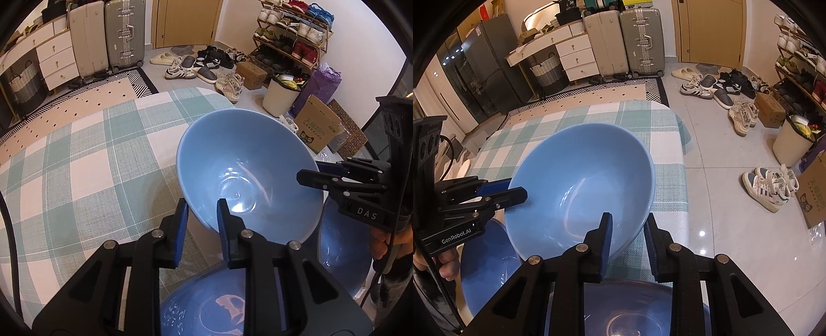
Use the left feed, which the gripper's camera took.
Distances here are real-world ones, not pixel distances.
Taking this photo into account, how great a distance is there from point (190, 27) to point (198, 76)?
3.611 feet

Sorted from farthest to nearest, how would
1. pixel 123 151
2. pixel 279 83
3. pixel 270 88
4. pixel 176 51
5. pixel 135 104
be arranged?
pixel 176 51, pixel 270 88, pixel 279 83, pixel 135 104, pixel 123 151

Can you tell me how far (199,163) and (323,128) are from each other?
108.2 centimetres

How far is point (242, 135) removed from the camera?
19.8 cm

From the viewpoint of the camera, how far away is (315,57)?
32.32 inches

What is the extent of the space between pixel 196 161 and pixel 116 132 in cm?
17.4

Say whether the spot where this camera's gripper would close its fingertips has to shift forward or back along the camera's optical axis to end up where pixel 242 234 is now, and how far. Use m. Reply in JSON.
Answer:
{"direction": "back", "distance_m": 0.055}

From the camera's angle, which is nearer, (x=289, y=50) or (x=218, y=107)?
(x=218, y=107)

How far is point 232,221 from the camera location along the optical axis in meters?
0.089

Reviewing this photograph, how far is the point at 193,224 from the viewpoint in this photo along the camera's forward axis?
189 mm

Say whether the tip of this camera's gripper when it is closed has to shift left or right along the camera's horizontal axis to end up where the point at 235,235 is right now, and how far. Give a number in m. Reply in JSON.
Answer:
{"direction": "right", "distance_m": 0.018}

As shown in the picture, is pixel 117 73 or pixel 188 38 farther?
pixel 188 38

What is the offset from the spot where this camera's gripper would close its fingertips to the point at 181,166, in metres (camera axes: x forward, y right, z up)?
(0.002, -0.017, 0.030)

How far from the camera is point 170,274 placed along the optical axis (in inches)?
5.90

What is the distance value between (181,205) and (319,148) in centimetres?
121.8

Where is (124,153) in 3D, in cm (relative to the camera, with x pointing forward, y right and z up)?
(22.8, -12.2, 1.3)

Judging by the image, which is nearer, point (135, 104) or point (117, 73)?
point (135, 104)

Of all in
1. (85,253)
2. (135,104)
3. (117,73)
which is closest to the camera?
(85,253)

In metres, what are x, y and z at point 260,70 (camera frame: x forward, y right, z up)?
(1.191, 0.524, 0.818)

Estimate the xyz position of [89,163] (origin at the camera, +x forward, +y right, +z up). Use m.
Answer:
(0.207, -0.181, -0.004)

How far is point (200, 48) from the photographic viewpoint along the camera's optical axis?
1755 mm

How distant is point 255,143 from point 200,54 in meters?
1.616

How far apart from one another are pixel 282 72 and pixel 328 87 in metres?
0.444

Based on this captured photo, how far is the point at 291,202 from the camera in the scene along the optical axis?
0.170m

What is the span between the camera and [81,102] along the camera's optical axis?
88.5cm

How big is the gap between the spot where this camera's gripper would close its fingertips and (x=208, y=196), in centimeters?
4.3

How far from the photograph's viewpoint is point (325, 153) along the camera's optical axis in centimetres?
102.3
